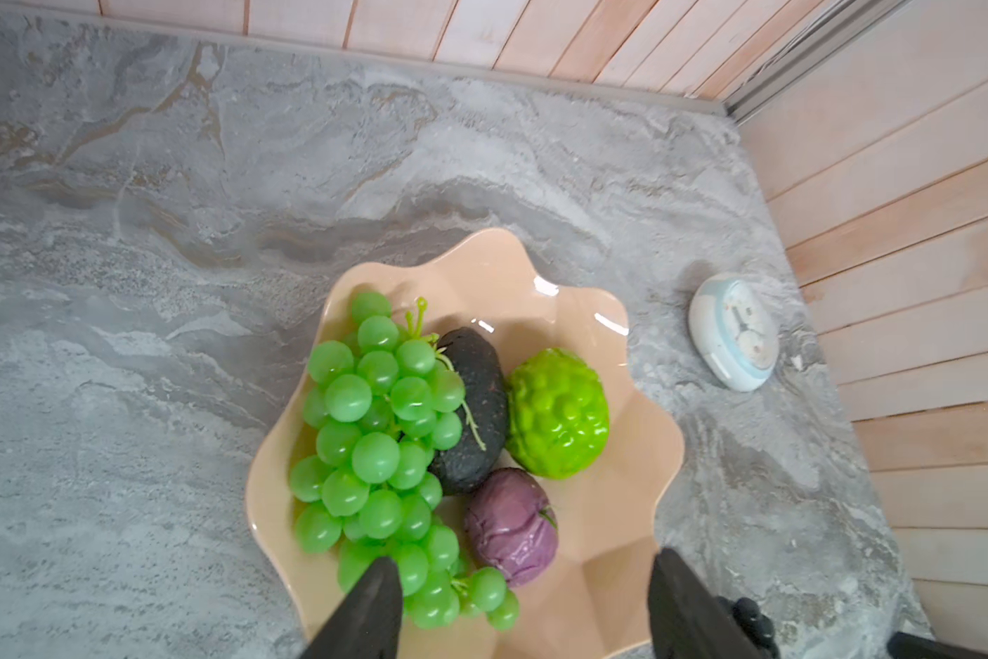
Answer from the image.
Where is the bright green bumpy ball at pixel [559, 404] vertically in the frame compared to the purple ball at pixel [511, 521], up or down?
up
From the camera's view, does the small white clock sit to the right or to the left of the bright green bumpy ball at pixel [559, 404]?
right
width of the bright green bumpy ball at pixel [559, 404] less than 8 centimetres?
yes
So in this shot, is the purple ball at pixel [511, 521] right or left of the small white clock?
left
